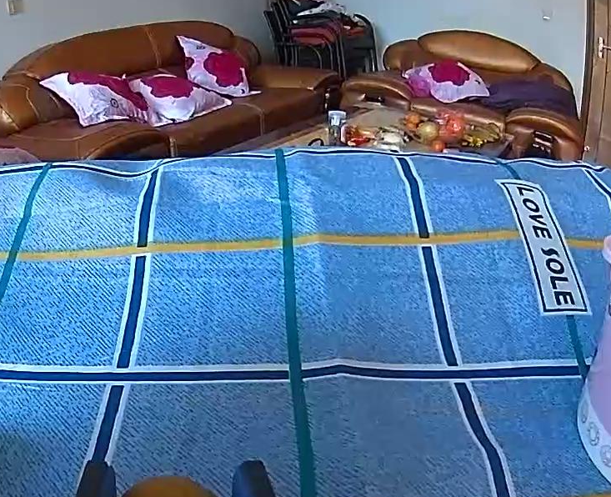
Measured from the camera, the point at <118, 30> is 2615 mm away.
Between the point at <427, 243> and the point at <116, 248>, the distance is 169 mm.
The estimated distance from the point at <118, 30> to the point at <454, 340> is 2914 mm.
The point at <124, 118> and the point at <402, 283> are 2038 mm apart.
Seen from the camera, of the point at <402, 283> and the point at <124, 118> the further one is the point at <124, 118>.
Measured from the camera, the point at <187, 217> is 279 mm away.
Judging by eye, the point at <454, 340> is 244 mm from the camera.
